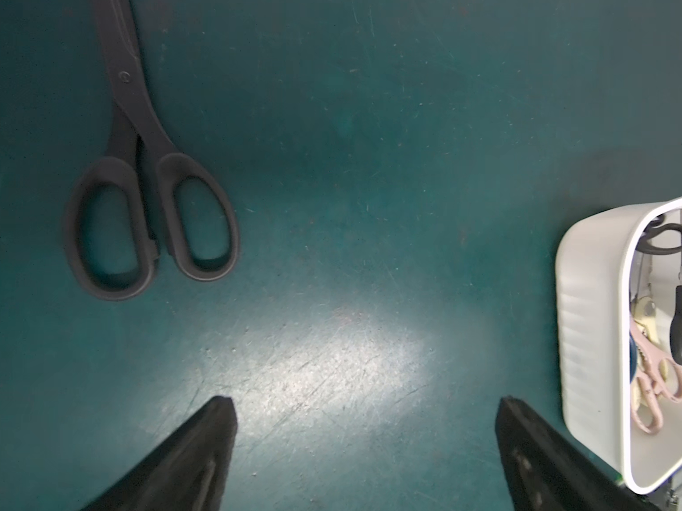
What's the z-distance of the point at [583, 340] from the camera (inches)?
9.9 in.
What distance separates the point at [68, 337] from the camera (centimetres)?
16.1 cm.
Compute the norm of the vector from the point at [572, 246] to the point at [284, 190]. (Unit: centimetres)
25.3 cm.
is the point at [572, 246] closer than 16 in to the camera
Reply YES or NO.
YES.
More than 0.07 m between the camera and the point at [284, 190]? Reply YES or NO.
YES.
